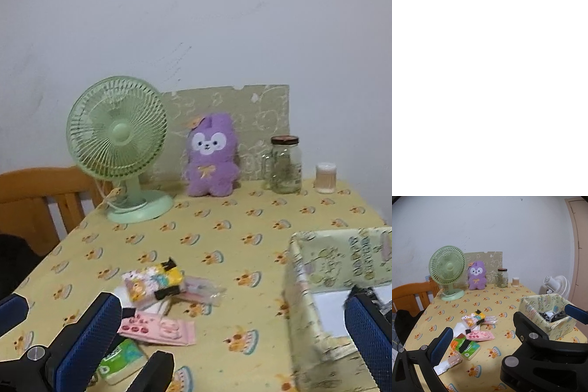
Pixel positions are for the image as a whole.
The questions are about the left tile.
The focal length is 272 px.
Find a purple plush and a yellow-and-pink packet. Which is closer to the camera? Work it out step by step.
Purple plush: at (211, 156), depth ≈ 66.3 cm
Yellow-and-pink packet: at (151, 283), depth ≈ 31.1 cm
Compare the depths: 31.1 < 66.3
Answer: yellow-and-pink packet
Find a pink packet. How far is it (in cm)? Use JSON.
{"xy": [158, 331], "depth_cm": 27.5}
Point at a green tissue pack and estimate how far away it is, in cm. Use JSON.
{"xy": [120, 360], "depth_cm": 23.6}
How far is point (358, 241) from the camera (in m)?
0.292
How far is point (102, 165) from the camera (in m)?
0.487
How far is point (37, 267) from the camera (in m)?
0.428
